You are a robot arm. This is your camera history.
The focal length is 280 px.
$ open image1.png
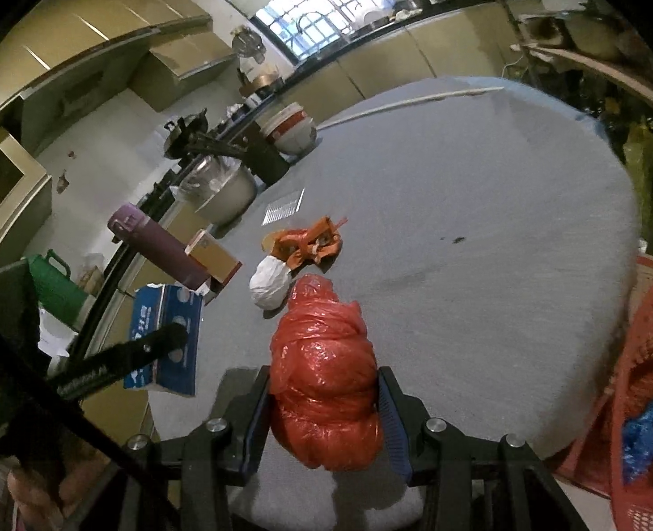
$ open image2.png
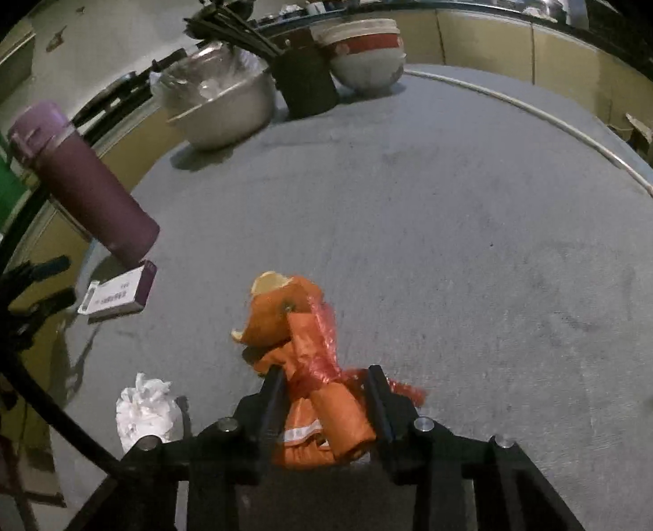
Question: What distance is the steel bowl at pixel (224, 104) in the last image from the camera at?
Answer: ~29.1 cm

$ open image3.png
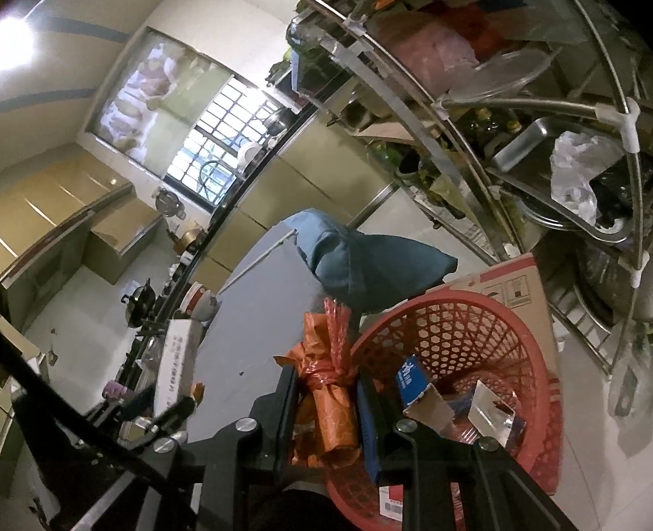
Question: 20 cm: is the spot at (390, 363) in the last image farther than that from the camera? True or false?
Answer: true

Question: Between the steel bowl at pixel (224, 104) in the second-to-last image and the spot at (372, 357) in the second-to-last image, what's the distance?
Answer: ~33.5 cm

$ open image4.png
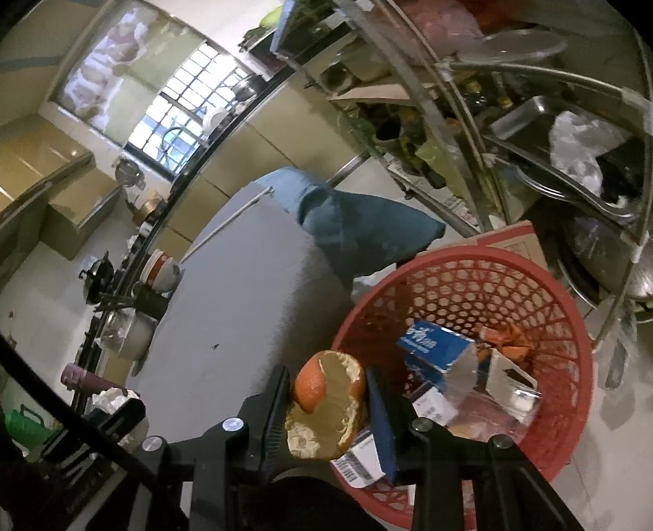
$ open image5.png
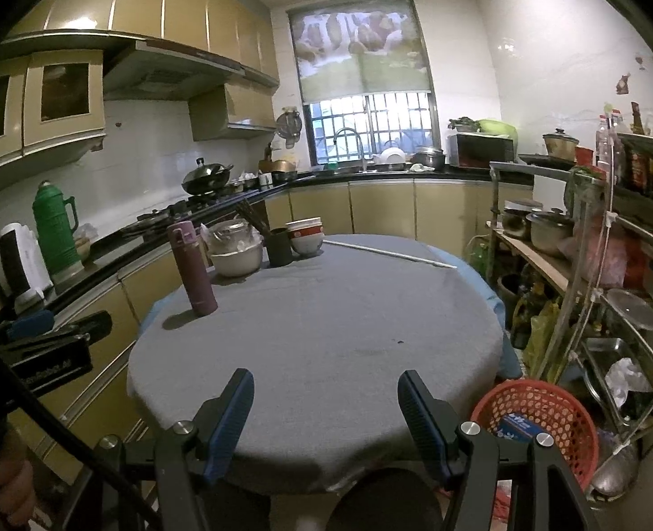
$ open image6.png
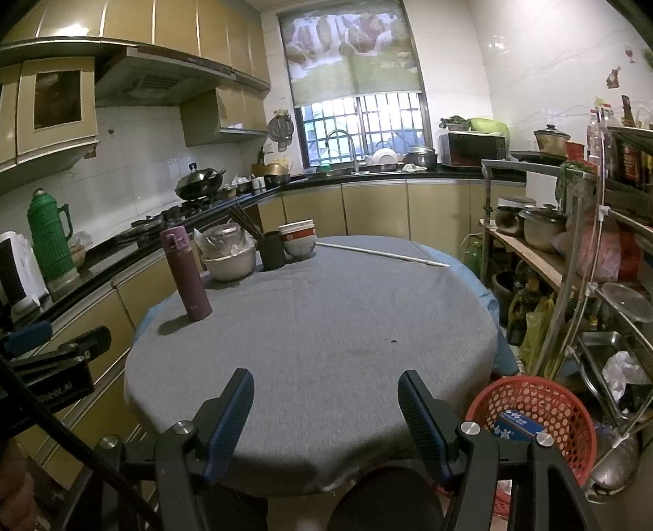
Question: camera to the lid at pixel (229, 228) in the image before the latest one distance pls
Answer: ~75.0 cm

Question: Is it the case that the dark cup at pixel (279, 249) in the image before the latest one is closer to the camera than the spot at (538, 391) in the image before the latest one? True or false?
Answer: false

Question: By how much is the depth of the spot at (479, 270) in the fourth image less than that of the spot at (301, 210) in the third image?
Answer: 151.5 cm

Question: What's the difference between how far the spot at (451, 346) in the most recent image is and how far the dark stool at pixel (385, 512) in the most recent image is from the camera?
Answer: ~19.4 cm

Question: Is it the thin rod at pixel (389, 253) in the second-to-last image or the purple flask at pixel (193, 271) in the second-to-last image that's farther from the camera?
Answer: the thin rod

